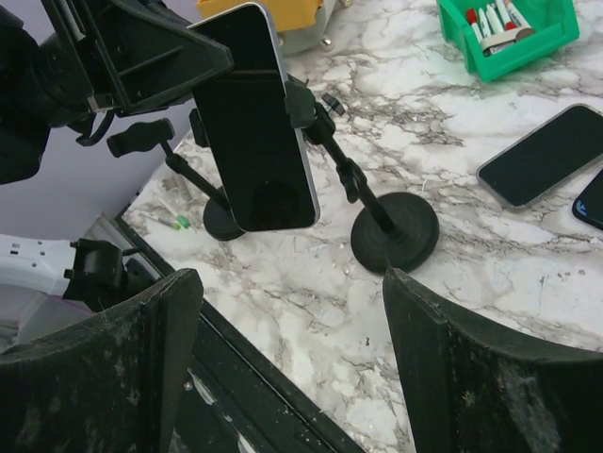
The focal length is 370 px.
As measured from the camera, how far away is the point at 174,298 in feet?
0.387

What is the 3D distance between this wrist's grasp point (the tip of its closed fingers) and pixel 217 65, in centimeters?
14.8

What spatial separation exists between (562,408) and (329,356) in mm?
412

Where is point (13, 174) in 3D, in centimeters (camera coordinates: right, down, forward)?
(-25.8, -4.9, 32.3)

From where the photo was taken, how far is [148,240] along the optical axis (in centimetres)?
69.7

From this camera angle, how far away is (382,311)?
0.438 metres

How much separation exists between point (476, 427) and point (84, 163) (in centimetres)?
83.6

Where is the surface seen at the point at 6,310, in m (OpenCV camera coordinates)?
(-0.607, 0.164, 0.743)

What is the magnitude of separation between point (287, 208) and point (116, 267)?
1.280 ft

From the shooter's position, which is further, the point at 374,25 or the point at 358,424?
the point at 374,25

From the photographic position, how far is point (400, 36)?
644 mm

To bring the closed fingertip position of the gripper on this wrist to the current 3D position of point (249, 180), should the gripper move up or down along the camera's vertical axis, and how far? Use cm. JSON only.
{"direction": "up", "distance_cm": 5.3}

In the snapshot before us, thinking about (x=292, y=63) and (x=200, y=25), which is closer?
(x=200, y=25)

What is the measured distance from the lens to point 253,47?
217mm

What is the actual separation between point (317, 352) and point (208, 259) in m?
0.251

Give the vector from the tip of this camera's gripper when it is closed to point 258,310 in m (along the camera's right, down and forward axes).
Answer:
(-0.058, 0.094, 0.366)

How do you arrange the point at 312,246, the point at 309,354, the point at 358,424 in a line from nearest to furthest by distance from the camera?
the point at 358,424 → the point at 309,354 → the point at 312,246

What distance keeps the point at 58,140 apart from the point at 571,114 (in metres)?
0.821

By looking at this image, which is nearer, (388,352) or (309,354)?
(388,352)

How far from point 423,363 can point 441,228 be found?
1.249 ft

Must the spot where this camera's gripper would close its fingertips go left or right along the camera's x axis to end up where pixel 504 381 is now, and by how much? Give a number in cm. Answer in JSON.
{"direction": "right", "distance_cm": 3.7}

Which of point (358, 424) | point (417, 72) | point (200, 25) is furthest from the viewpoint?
point (417, 72)

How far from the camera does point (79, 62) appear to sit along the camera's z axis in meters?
0.239

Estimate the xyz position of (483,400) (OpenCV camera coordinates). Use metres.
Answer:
(0.032, 0.030, 0.065)

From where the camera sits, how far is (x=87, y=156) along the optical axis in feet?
2.406

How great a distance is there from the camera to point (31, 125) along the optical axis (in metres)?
0.305

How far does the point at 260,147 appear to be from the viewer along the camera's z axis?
243mm
